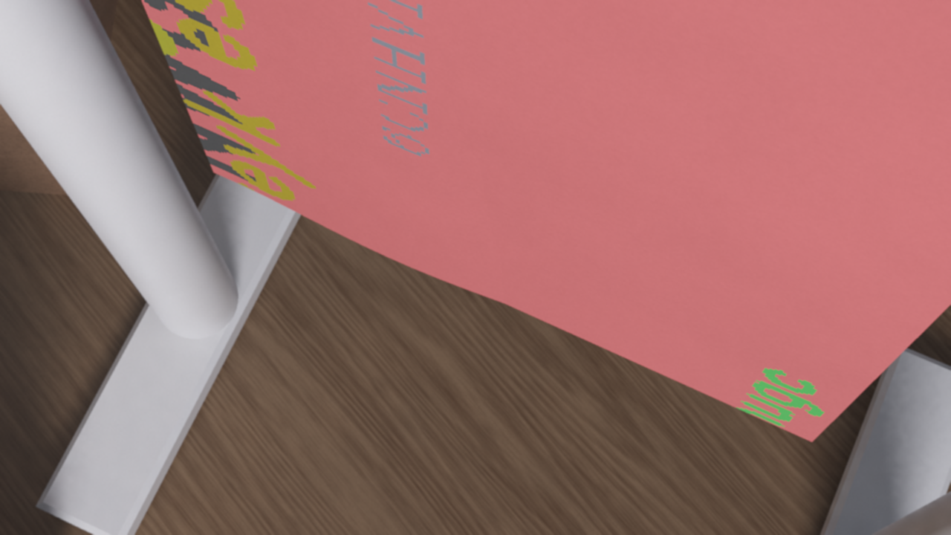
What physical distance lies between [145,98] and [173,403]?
11.2 centimetres

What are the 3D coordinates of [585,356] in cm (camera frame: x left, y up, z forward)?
(-3.6, -2.9, 49.2)

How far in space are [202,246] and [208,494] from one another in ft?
0.313

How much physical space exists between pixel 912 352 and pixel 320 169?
0.962 feet

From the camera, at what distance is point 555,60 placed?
6.76 inches

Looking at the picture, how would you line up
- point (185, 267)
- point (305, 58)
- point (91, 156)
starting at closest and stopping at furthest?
point (305, 58) < point (91, 156) < point (185, 267)

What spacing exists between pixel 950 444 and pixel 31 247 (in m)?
0.306

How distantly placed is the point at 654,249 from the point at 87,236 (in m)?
0.333

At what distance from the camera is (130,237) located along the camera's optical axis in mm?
386

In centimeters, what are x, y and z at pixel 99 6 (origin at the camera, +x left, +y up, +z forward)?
(12.7, 8.8, 50.9)

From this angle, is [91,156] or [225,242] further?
[225,242]

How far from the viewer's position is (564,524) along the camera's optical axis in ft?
1.559

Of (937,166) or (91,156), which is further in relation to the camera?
(91,156)

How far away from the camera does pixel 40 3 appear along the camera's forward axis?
0.904ft

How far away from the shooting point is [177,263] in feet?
1.360

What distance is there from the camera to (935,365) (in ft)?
1.569

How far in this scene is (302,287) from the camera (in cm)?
49.9

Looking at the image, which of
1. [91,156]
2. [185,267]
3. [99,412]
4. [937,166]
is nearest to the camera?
[937,166]

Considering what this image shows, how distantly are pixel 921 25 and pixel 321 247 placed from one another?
380 mm

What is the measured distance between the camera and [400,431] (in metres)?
0.484

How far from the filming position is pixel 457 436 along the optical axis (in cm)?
48.4

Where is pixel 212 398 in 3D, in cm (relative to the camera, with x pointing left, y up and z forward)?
(8.5, -4.3, 48.8)
